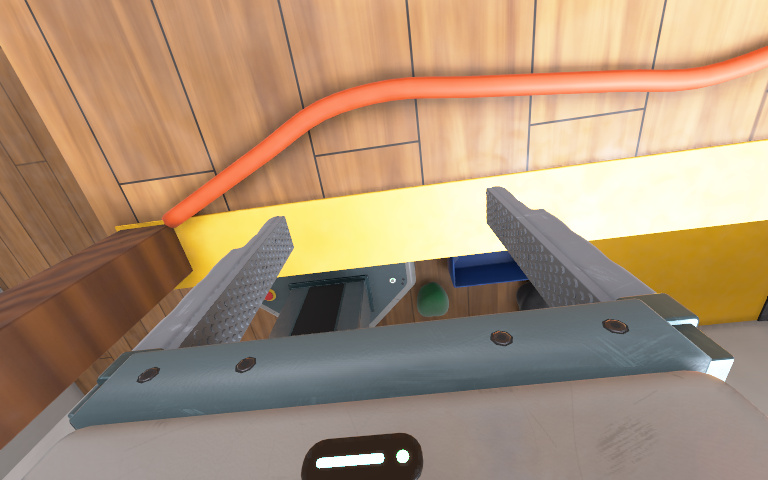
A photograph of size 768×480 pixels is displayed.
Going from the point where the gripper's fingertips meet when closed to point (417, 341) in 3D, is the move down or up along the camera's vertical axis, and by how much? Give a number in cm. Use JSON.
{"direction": "down", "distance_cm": 3.7}

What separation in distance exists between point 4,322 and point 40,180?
1.35 metres

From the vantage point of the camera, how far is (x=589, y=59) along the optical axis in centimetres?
31.9

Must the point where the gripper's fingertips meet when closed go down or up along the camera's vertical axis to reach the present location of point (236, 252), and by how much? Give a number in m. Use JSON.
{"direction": "down", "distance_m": 0.020}

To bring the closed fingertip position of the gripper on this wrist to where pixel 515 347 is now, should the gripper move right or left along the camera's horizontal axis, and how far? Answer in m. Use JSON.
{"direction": "right", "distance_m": 0.026}

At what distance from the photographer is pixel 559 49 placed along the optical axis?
316 millimetres

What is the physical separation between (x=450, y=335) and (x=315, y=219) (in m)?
0.34

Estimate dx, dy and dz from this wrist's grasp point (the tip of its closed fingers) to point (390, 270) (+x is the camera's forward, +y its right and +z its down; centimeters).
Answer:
(77.6, 1.9, 10.8)

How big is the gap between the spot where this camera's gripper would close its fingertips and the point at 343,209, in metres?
0.19

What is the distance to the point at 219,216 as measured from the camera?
0.39m

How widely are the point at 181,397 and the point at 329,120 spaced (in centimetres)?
32.4

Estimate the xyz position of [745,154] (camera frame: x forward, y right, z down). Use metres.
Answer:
(0.352, 0.400, -0.095)

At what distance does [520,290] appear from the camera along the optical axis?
4.221 ft

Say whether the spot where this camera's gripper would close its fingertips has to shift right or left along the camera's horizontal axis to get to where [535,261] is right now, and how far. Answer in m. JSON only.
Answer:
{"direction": "right", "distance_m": 0.063}

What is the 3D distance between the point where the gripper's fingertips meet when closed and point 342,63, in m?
0.21

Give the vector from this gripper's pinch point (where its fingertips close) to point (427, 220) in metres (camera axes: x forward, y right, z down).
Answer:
(0.183, 0.052, -0.010)

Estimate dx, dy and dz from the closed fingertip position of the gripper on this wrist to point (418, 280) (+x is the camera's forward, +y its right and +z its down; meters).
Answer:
(1.096, 0.140, 0.179)

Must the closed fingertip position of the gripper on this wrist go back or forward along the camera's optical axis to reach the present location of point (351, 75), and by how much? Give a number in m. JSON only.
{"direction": "forward", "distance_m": 0.120}

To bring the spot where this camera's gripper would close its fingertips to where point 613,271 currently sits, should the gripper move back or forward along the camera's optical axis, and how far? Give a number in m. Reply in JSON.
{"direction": "back", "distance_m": 0.105}

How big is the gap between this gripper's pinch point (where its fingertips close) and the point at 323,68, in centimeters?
21.0
